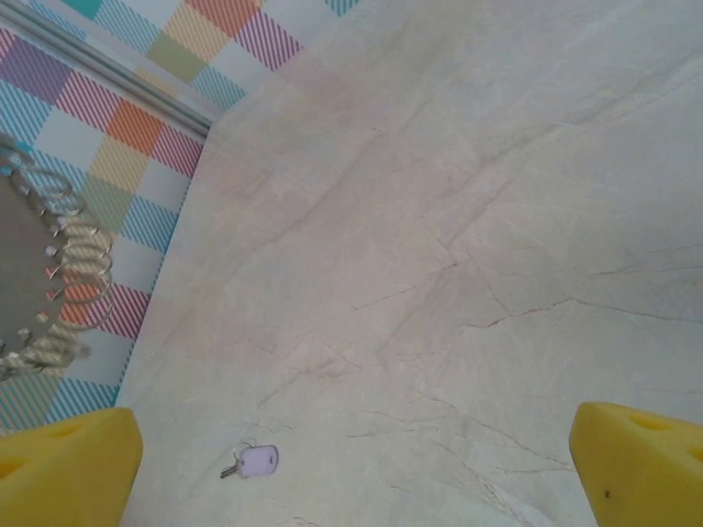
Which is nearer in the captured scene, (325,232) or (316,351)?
(316,351)

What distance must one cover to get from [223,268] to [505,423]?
17.09 inches

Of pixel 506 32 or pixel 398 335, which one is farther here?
pixel 506 32

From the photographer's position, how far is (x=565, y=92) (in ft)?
0.938

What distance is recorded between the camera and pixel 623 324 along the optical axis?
8.25 inches

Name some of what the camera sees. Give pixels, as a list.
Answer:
- keyring [259,461]

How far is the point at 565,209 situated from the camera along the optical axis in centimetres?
25.5

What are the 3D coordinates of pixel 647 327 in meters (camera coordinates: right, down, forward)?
(0.142, 0.030, 0.202)

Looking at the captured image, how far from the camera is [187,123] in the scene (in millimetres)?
907

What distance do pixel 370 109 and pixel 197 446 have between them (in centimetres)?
40.2

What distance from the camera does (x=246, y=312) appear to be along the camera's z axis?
487 millimetres

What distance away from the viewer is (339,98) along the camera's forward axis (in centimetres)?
51.7

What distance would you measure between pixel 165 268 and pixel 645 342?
72.4cm

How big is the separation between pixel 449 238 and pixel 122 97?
2.625 ft

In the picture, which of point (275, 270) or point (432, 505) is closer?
point (432, 505)

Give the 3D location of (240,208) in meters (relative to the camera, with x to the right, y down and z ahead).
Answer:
(-0.151, -0.081, 0.613)

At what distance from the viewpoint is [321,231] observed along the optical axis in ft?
1.438

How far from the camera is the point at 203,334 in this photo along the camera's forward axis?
547 millimetres
